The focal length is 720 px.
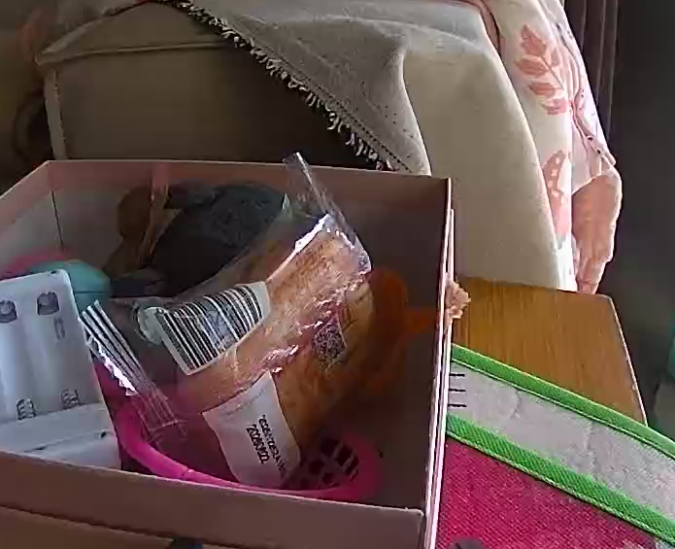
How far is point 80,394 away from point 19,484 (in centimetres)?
5.9

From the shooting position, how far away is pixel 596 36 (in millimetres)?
690

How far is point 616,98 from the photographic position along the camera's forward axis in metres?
0.808

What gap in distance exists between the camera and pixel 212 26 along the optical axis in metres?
0.358

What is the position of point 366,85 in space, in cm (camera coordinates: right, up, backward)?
(1.3, 8.3, -31.1)

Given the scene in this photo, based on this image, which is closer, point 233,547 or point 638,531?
point 233,547

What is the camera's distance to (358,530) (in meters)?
0.130

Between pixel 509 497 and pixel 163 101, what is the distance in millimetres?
259

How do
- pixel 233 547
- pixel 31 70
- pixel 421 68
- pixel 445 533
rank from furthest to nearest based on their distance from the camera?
1. pixel 31 70
2. pixel 421 68
3. pixel 445 533
4. pixel 233 547

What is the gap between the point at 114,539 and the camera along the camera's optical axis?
0.140m

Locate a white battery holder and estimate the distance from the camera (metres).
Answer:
(16, 364), 0.206 metres

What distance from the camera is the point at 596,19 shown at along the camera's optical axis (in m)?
0.689

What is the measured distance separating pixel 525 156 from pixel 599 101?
1.472 ft

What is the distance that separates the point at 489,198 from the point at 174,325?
198 mm

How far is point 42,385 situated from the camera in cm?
20.1

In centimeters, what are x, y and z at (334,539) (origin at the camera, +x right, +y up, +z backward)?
(0.0, -5.1, -13.2)

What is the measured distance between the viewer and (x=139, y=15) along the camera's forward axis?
38.2 cm

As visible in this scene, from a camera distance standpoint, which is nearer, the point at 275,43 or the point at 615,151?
the point at 275,43
